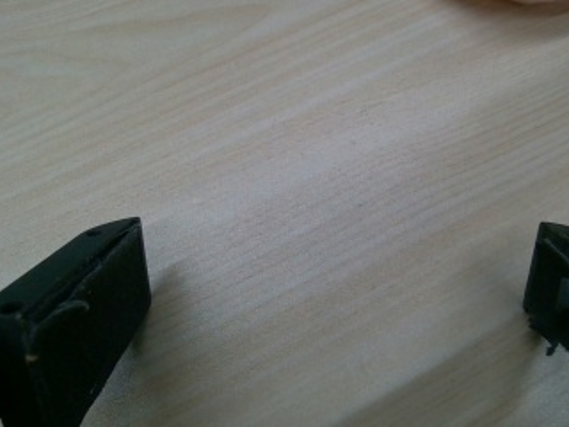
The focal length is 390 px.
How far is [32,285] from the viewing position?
0.204ft

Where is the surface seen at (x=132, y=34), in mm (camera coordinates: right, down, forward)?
(-56, -66, 144)

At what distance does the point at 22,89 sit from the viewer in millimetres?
134

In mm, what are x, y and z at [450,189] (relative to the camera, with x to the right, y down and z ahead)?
(48, -7, 109)

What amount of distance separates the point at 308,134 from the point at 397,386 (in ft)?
0.24

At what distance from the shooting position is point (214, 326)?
0.313 feet

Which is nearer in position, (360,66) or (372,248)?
(372,248)

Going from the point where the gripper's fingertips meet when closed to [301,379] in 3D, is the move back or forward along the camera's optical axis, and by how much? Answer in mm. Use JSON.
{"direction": "back", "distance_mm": 24}

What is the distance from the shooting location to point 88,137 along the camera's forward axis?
0.12 metres

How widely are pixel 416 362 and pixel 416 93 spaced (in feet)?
0.28

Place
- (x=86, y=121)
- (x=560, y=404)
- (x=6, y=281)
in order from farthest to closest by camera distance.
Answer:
(x=86, y=121) → (x=6, y=281) → (x=560, y=404)

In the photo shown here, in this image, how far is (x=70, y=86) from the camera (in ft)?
0.44

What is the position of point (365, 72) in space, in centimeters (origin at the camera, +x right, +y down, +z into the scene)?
(2.8, -4.8, 13.1)

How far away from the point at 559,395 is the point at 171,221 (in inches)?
4.15

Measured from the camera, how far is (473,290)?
96 millimetres

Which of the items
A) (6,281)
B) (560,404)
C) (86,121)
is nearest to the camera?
(560,404)

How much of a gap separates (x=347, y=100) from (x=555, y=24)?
8.8 cm

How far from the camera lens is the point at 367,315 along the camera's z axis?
0.310 feet

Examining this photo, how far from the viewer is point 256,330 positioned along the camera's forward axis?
0.10 meters

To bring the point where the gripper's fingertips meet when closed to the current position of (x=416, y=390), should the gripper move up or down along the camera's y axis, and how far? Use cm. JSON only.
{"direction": "down", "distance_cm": 3.3}

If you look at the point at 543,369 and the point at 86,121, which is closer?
the point at 543,369

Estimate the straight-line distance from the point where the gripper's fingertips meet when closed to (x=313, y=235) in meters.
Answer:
0.01

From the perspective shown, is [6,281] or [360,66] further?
[360,66]

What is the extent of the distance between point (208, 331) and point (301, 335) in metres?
0.02

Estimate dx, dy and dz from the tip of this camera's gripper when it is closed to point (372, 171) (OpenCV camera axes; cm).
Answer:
(1.1, -2.0, 0.0)

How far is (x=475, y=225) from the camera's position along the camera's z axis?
0.10 metres
